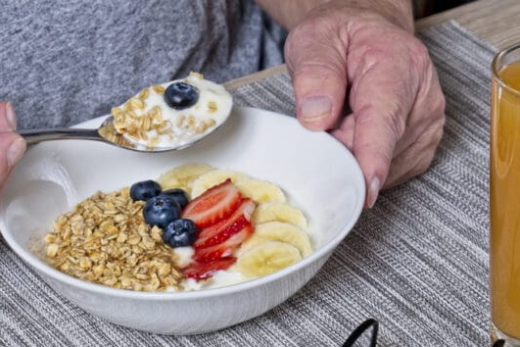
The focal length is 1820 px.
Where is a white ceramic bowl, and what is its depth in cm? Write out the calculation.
Location: (224, 149)
Endpoints: (2, 233), (362, 197)
Size in pixels = √((362 - 2)² + (233 - 197)²) = 362 px
Real size ≈ 17.3 cm
Depth = focal length · real size / size in pixels = 1820 · 17.3 / 362 = 87.0 cm
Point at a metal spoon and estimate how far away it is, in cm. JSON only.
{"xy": [31, 136], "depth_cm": 84.6}
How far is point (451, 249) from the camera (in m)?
0.86
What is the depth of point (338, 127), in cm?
91.8
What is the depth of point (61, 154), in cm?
88.5
